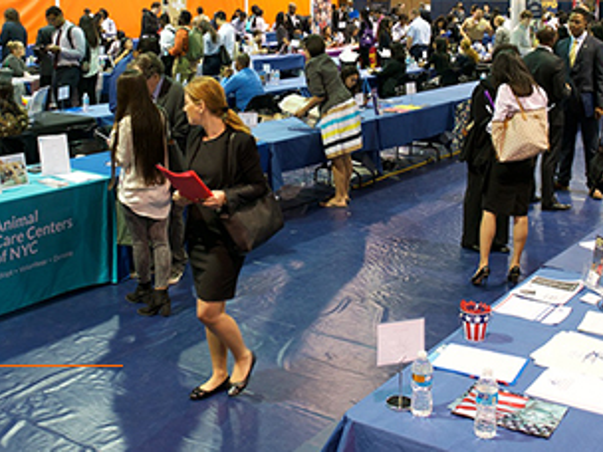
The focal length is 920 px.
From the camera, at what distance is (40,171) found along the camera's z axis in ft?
18.0

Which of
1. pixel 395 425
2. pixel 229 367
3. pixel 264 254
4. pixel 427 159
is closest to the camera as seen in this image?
pixel 395 425

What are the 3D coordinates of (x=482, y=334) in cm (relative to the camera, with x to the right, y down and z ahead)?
(61, 36, 308)

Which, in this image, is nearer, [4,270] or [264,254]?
[4,270]

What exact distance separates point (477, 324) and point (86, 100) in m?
9.93

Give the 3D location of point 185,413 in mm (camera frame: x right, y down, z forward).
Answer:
(-479, 774, 3792)

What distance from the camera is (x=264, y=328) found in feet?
15.6

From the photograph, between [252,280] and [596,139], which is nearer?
[252,280]

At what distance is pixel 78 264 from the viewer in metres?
5.26

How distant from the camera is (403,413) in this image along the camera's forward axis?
2.55 m

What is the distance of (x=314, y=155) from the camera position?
729 cm

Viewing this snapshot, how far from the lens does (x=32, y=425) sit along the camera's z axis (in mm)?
3682

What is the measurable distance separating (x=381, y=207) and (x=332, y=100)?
0.96m

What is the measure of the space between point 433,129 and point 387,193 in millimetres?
1316

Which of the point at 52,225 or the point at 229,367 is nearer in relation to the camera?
the point at 229,367

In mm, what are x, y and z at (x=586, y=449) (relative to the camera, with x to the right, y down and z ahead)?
(726, 569, 2354)

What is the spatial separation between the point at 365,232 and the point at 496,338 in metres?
3.52

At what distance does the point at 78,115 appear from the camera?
7683 millimetres

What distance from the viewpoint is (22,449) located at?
3.51 m

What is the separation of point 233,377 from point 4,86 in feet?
10.6

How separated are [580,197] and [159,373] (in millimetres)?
4570

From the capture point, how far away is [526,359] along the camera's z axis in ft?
9.55

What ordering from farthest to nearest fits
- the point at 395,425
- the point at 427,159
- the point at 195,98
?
the point at 427,159
the point at 195,98
the point at 395,425
